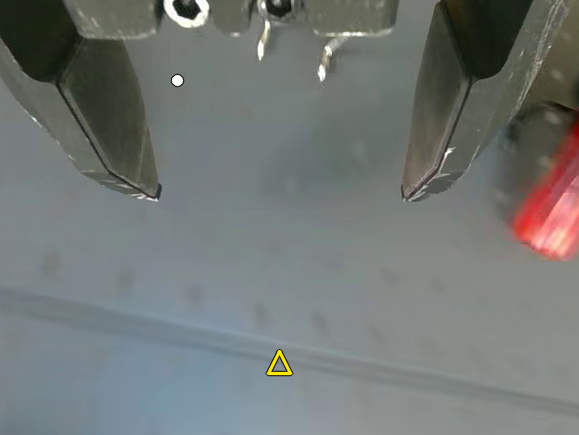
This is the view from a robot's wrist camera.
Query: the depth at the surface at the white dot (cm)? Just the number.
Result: 16.0
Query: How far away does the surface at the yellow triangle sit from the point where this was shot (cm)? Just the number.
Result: 15.8
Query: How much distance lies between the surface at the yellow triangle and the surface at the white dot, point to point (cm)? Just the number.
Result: 11.2
